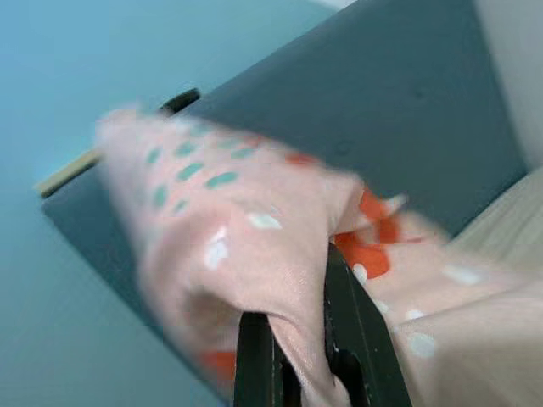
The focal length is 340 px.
I'd like the distance from the camera to the spot at (360, 300). (in millimeters) Tell me briefly.
The depth of the spot at (360, 300) is 75 mm.
How do the spot at (372, 248) and the spot at (287, 291) compare, which is closer to the camera? Use a full sentence.
Measured from the camera, the closer of the spot at (372, 248) and the spot at (287, 291) is the spot at (287, 291).
please estimate depth for the spot at (227, 259)
(in millimeters) Use a full sentence.
Looking through the camera, the spot at (227, 259) is about 83 mm away.
Which is closest to the camera between the spot at (278, 331) and the spot at (455, 297)? Use a full sentence.
Comparing the spot at (278, 331) and the spot at (455, 297), the smaller distance from the camera belongs to the spot at (278, 331).
Distance of the spot at (443, 357) from the lens? (in millimeters) Use a full sentence.
The distance between the camera and the spot at (443, 357) comes out to 85 mm.
